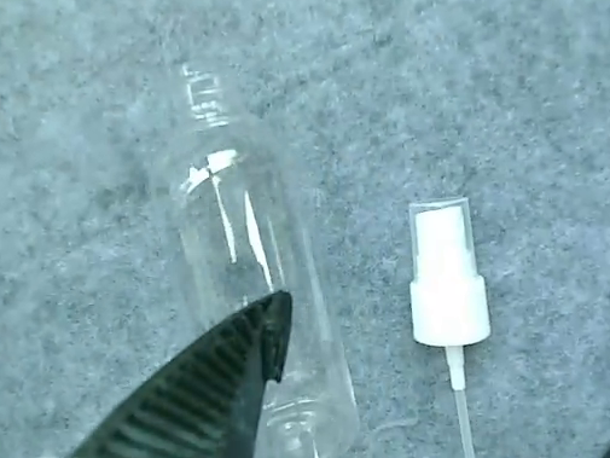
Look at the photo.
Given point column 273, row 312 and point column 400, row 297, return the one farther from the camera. point column 400, row 297
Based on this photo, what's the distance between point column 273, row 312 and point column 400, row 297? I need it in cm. 6.7
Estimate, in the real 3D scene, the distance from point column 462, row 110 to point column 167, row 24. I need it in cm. 9.2
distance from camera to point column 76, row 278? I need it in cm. 17.9
